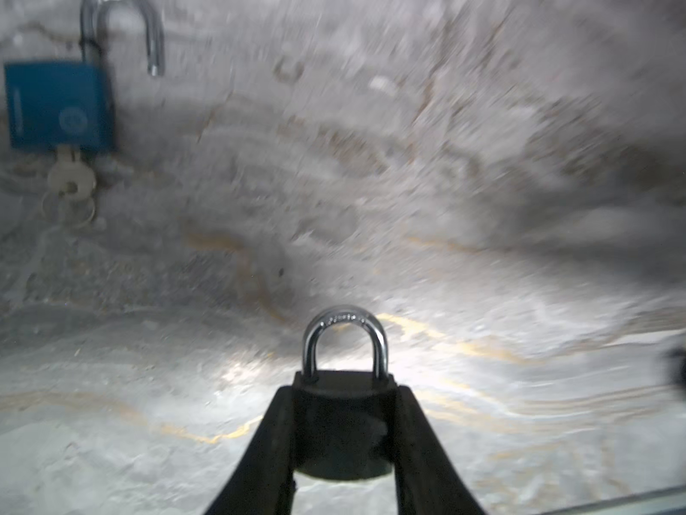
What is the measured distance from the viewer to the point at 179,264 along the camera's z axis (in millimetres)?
147

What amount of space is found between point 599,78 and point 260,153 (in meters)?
0.21

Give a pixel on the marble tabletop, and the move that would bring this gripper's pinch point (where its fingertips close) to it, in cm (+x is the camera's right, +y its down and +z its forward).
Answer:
[476,178], offset (7.6, -8.8, 6.5)

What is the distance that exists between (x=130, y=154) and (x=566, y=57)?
24.7cm

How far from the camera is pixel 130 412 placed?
0.493 feet

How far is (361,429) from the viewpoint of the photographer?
0.09 m

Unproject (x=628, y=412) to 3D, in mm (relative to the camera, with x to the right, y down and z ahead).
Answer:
(180, 91, 185)

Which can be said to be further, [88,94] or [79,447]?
[79,447]

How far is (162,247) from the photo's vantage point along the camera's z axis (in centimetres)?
14.6

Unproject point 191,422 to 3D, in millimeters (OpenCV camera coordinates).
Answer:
(-78, 79, 154)

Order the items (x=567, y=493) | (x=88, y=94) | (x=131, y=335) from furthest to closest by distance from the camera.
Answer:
1. (x=567, y=493)
2. (x=131, y=335)
3. (x=88, y=94)

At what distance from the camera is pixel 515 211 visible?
166 millimetres

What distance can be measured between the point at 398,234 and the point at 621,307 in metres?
0.15

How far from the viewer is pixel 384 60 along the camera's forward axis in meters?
0.15

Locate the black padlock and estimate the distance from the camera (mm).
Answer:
(343, 424), 87 mm

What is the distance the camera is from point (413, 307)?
163 millimetres

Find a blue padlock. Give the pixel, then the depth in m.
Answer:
(60, 104), 0.124 m

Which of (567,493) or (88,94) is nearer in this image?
(88,94)

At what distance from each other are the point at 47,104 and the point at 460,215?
203mm

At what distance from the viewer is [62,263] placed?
0.463 ft
